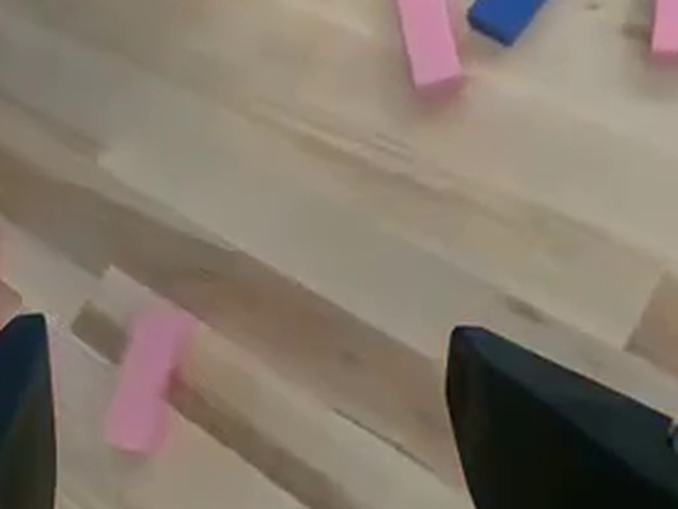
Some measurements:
Input: What's the range from the camera to point <524, 286>?
Output: approx. 37.7 cm
Input: please estimate depth for point <327, 389>
Output: approx. 38.8 cm
Input: how far point <465, 109> from point <524, 286>
Output: approx. 9.4 cm
Input: how far point <327, 389> from point <502, 360>
Output: approx. 29.7 cm
Input: What's the distance from my viewpoint to point <578, 406>?
Output: approx. 8.3 cm
Input: In terms of depth, which comes first from the camera: point <421, 441> or point <11, 443>?
Output: point <11, 443>
Input: So is point <465, 109> further from the camera than 20 cm, would you say? (yes/no)
Output: yes
Input: Measure point <578, 406> to point <11, 443>, straight line.
Output: approx. 5.6 cm
